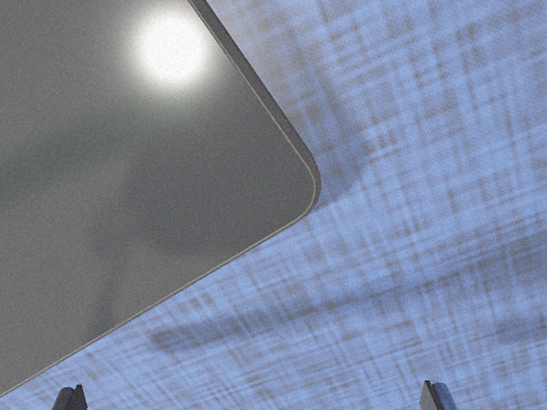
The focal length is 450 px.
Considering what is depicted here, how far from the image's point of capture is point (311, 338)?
132 mm

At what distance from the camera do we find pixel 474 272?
124mm

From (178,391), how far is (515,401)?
0.11 m

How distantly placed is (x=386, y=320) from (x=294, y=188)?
2.20 inches

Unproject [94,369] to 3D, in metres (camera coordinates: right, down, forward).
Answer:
(-0.054, 0.049, 0.133)

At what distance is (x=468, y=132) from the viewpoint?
4.07 inches

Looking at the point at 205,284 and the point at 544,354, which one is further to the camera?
the point at 544,354

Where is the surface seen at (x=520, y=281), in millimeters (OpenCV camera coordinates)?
(67, 21, 126)

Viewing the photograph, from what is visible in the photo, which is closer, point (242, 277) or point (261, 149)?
point (261, 149)

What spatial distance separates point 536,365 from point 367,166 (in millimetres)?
91

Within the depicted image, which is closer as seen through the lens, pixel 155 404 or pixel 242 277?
pixel 242 277

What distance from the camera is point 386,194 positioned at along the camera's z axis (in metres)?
0.11

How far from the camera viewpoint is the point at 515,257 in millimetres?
122

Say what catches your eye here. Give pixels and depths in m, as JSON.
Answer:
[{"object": "phone", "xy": [65, 182], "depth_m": 0.094}]

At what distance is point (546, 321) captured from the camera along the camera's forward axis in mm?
134

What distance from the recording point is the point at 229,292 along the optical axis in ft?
0.40

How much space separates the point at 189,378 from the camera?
0.14 metres

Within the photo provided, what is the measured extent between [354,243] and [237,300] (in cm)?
3.5
